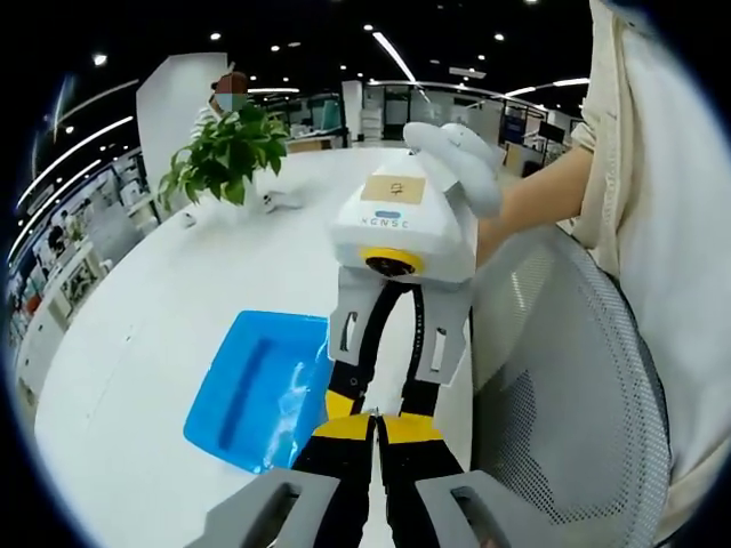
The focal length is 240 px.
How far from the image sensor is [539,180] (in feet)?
0.591

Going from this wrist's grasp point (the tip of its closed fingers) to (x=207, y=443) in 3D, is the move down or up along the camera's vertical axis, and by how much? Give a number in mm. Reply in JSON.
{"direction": "down", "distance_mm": 74}

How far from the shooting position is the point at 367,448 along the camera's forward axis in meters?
0.075

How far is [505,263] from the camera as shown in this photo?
312 mm

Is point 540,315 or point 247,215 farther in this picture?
point 247,215

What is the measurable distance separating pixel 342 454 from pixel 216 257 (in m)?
0.532

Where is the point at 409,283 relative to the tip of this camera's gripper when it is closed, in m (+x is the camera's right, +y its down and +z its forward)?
(0.016, -0.067, 0.034)

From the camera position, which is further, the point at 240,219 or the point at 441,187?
the point at 240,219

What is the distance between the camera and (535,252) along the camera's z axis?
0.263 m

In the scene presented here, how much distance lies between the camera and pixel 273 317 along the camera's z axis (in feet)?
0.834

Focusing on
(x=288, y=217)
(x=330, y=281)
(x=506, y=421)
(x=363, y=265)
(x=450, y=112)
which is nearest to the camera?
(x=363, y=265)

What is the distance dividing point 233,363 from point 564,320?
368 millimetres

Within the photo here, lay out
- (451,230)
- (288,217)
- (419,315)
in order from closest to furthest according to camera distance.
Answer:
(451,230), (419,315), (288,217)

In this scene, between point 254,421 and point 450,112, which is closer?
point 254,421

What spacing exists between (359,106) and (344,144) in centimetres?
444.2

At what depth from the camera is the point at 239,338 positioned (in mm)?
240

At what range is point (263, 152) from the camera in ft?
1.494

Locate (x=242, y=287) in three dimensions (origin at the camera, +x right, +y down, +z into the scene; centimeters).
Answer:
(-23.4, -1.7, 36.8)

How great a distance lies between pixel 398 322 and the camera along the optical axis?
1.023ft

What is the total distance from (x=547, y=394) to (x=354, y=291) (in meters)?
0.234

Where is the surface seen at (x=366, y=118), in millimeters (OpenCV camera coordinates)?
(-305, -4261, 4580)

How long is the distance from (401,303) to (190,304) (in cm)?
37.2

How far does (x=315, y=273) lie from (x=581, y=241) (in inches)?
15.12

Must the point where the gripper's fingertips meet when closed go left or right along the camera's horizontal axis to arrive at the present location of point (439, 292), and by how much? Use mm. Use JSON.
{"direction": "right", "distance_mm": 33}

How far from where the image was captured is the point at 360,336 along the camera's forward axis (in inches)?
5.96

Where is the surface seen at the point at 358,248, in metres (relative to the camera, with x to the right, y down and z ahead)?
(-0.008, -0.020, 0.097)

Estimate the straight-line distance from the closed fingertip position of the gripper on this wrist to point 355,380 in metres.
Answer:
0.038
